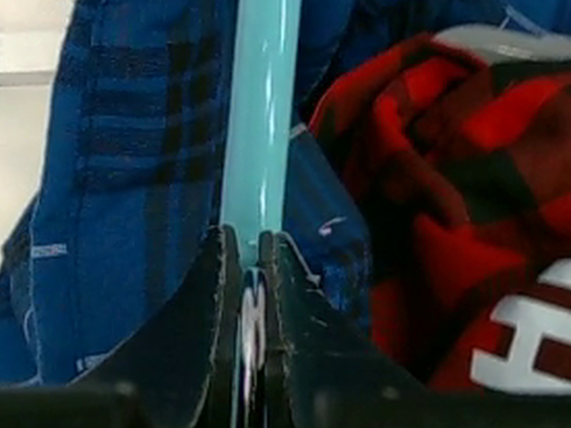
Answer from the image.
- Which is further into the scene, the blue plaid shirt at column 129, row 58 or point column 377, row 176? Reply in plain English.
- When the blue plaid shirt at column 129, row 58 and point column 377, row 176 are compared by camera distance, the farther is point column 377, row 176.
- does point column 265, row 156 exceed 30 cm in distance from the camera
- No.
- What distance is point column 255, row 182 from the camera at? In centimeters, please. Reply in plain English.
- Point column 255, row 182 sits 14.7 cm from the camera.
